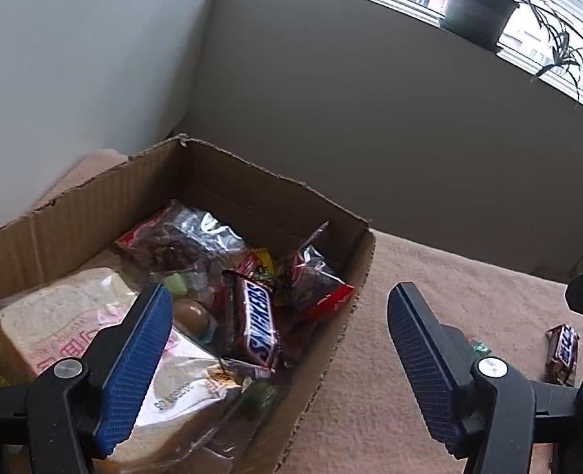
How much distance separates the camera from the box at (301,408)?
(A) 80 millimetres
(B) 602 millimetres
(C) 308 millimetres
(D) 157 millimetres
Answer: (D) 157 millimetres
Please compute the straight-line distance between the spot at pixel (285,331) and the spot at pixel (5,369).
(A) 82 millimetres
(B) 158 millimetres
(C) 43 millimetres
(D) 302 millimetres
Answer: (B) 158 millimetres
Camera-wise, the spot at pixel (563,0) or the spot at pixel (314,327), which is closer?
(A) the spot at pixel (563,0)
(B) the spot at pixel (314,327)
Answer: (B) the spot at pixel (314,327)
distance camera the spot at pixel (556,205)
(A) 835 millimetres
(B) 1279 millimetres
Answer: (A) 835 millimetres
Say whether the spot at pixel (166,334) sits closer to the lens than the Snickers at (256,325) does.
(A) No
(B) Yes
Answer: (B) Yes
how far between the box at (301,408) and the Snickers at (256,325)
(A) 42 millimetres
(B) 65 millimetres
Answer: (B) 65 millimetres
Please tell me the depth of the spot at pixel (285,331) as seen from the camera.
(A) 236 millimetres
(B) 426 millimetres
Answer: (A) 236 millimetres
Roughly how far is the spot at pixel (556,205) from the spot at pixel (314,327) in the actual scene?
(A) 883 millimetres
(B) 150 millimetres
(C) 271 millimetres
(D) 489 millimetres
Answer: (A) 883 millimetres
